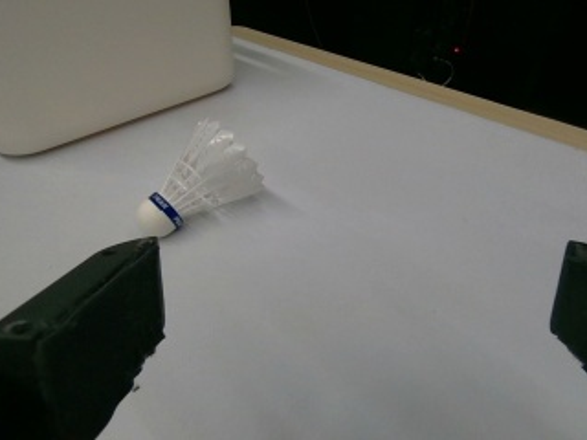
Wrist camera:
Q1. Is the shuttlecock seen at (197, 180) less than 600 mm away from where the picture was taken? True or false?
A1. true

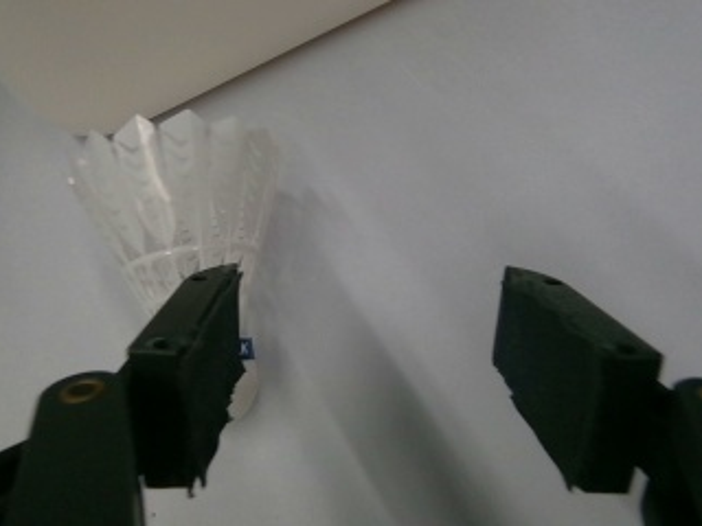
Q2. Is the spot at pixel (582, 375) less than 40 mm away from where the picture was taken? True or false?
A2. false

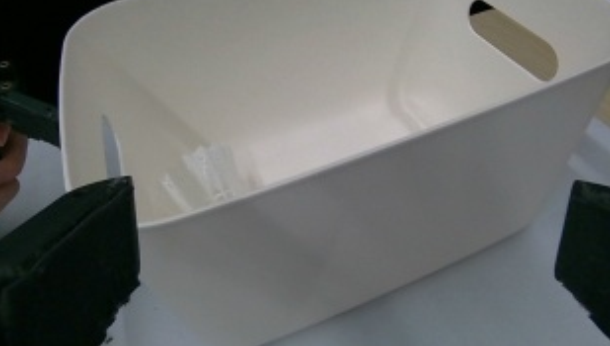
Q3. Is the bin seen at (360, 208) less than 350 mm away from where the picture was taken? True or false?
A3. true

